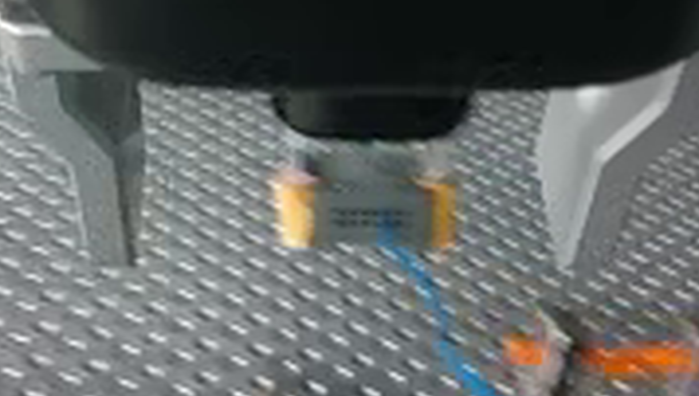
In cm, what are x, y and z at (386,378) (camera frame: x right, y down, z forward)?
(1.4, 6.8, 44.9)

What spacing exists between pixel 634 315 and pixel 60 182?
257 mm

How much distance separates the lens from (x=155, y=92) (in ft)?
2.068

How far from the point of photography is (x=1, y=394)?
1.306 ft

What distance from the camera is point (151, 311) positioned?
0.459 meters

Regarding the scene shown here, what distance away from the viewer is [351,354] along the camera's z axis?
0.456 m

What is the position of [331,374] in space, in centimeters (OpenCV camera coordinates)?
(-0.7, 6.6, 44.5)

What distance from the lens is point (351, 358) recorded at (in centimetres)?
45.4

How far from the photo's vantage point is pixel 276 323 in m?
0.464

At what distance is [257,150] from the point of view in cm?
59.1

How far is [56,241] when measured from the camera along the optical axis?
1.597 ft

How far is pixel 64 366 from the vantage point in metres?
0.417

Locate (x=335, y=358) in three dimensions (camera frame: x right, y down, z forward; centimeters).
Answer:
(-0.5, 6.1, 45.2)
